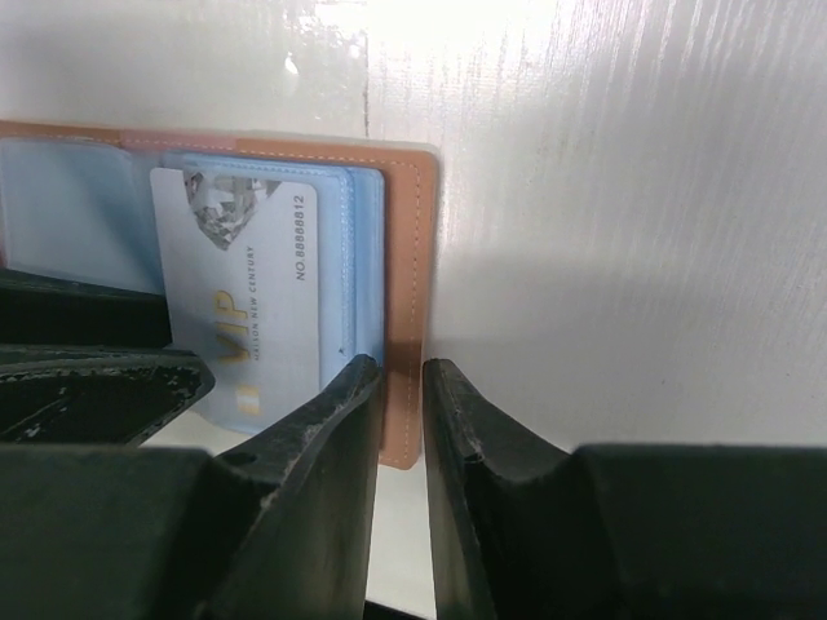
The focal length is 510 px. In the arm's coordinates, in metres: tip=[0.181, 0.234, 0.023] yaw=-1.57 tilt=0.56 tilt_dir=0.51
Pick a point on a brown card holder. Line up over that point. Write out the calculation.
Brown card holder: pixel (408, 168)
Going straight down, the gripper lands at: (410, 356)
Gap right in the picture ≈ -0.001 m
Gap up in the picture ≈ 0.057 m
Picture right, in the arm's axes = (cos(yaw), sin(yaw)) = (cos(-1.57), sin(-1.57)) = (0.001, -1.000)
Picture up, in the arm's axes = (-sin(yaw), cos(yaw)) = (1.000, 0.001)
Move = gap right * picture right + gap up * picture up = -0.001 * (0.001, -1.000) + 0.057 * (1.000, 0.001) = (0.057, 0.001) m
New position = tip + move = (0.181, 0.234) + (0.057, 0.001) = (0.238, 0.235) m
Distance to move = sqrt(0.057^2 + 0.001^2) = 0.057 m
Lined up before moving (within 0.02 m)? 0.057 >= 0.02, so no
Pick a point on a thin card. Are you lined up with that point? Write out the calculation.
Thin card: pixel (237, 235)
Going straight down, the gripper lands at: (410, 356)
Gap right in the picture ≈ -0.052 m
Gap up in the picture ≈ 0.036 m
Picture right, in the arm's axes = (cos(yaw), sin(yaw)) = (cos(-1.57), sin(-1.57)) = (0.001, -1.000)
Picture up, in the arm's axes = (-sin(yaw), cos(yaw)) = (1.000, 0.001)
Move = gap right * picture right + gap up * picture up = -0.052 * (0.001, -1.000) + 0.036 * (1.000, 0.001) = (0.036, 0.052) m
New position = tip + move = (0.181, 0.234) + (0.036, 0.052) = (0.217, 0.286) m
Distance to move = sqrt(0.036^2 + 0.052^2) = 0.063 m
Lined up (within 0.02 m)? 0.063 >= 0.02, so no
